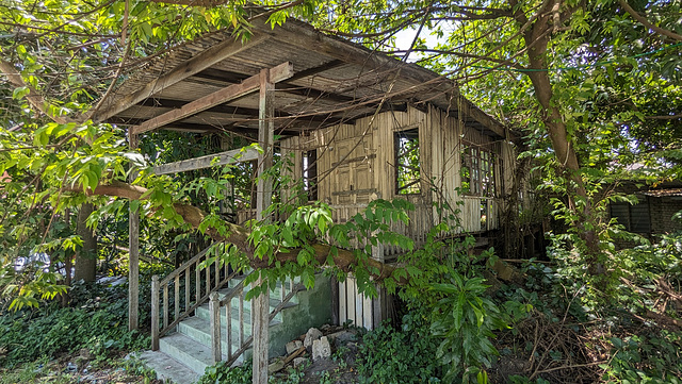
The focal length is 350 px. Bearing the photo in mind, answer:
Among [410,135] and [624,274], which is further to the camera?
[410,135]

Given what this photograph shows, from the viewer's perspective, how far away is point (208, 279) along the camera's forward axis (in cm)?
600

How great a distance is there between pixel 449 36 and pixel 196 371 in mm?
8092

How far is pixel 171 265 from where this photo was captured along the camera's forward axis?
8.09m

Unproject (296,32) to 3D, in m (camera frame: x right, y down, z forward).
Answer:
(-0.39, -1.40, 3.04)

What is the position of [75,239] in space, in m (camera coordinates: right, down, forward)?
(-2.74, 0.49, 3.56)

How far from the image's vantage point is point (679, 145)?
16.2ft

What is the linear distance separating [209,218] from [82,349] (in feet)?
14.2

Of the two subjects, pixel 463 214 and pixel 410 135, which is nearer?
pixel 463 214

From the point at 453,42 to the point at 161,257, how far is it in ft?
28.3

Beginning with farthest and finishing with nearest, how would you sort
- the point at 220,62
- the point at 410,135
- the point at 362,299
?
the point at 410,135, the point at 362,299, the point at 220,62

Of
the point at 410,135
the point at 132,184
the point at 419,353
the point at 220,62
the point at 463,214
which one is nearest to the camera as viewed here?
the point at 132,184

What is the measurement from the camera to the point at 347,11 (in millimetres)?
6195

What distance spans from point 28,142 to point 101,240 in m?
6.66

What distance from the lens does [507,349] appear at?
405 centimetres

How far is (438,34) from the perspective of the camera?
25.1 feet

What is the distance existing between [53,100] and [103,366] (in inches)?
149

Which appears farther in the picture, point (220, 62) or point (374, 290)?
point (220, 62)

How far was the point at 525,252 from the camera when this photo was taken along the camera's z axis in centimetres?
799

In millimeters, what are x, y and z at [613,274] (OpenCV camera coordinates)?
(3237, 988, 4113)

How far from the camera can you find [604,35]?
4.48m

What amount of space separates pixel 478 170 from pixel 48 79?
7.90 metres

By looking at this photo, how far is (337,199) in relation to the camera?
7402 mm
